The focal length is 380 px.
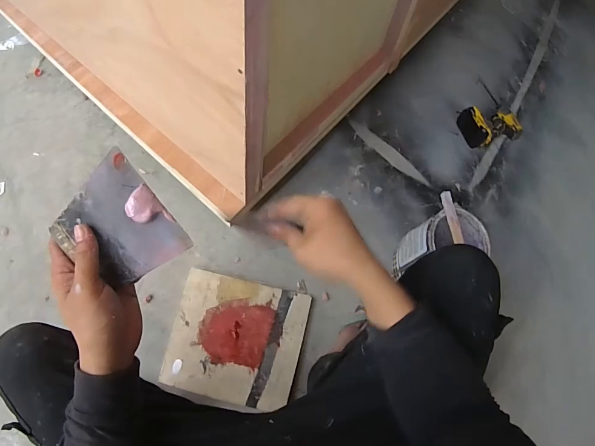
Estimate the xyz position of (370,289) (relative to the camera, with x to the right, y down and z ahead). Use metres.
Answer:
(0.075, 0.068, 0.377)

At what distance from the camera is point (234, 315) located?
2.636ft

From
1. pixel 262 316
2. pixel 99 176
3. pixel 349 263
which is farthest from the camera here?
pixel 262 316

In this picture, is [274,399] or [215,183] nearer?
[274,399]

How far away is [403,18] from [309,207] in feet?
2.313

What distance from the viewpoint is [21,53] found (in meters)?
0.991

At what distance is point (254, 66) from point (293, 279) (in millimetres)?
535

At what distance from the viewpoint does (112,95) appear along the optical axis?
0.853 m

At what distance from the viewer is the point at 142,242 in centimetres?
31.5

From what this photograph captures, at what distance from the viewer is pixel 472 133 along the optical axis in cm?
103.5

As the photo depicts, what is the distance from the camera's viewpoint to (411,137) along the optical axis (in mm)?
1059

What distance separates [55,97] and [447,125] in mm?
1246

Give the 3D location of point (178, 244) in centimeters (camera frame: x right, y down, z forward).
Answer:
(-10.6, 2.0, 32.4)

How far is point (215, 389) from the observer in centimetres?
73.7

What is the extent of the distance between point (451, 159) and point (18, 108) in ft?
4.543

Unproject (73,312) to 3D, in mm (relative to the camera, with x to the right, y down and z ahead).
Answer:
(-184, 78, 268)

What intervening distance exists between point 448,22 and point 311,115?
36.92 inches

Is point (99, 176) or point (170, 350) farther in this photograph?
point (170, 350)

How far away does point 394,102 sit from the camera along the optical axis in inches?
43.14

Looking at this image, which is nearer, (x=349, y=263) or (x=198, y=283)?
(x=349, y=263)

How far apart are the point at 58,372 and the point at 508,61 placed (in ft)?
5.487

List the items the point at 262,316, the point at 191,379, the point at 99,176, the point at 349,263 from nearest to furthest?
the point at 99,176
the point at 349,263
the point at 191,379
the point at 262,316

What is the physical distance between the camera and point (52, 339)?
36.1cm
